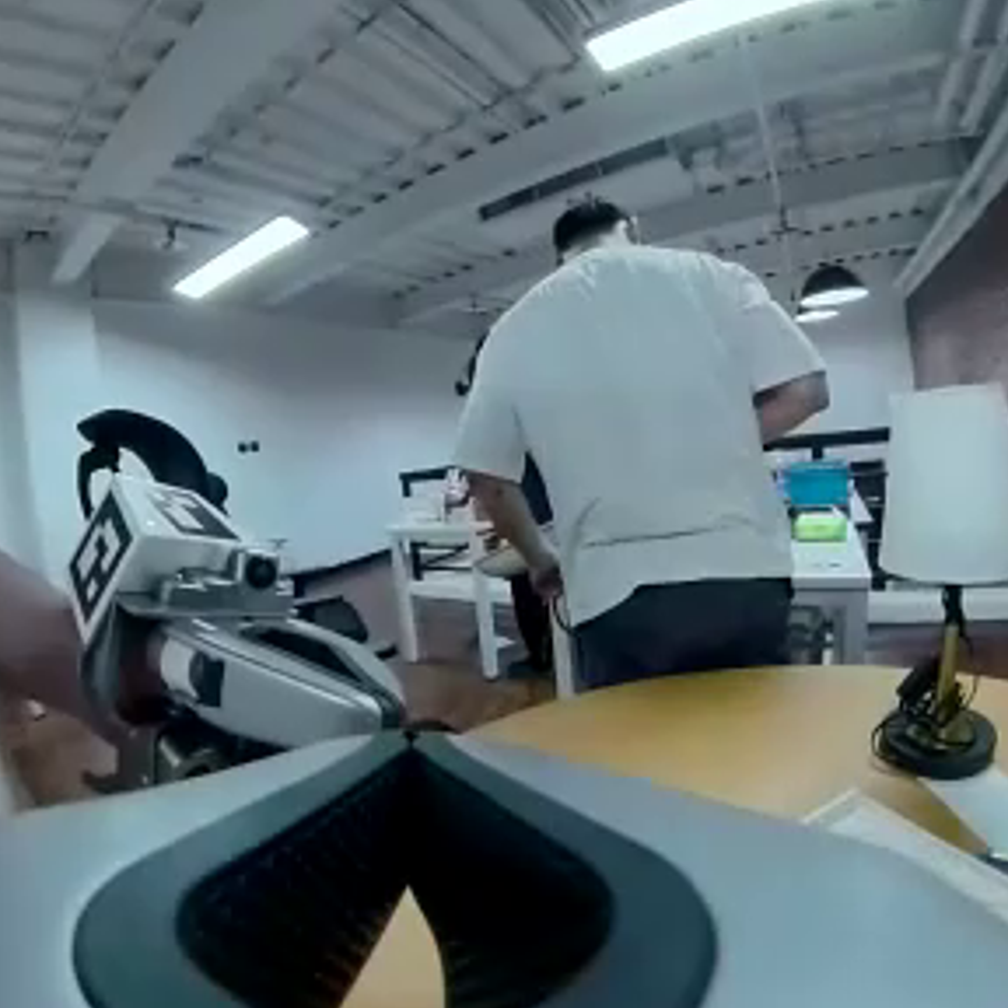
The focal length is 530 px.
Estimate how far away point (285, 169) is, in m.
3.278
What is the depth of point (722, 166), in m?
3.469
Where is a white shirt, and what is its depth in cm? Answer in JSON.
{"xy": [624, 376], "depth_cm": 81.7}
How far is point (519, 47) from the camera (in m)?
2.388
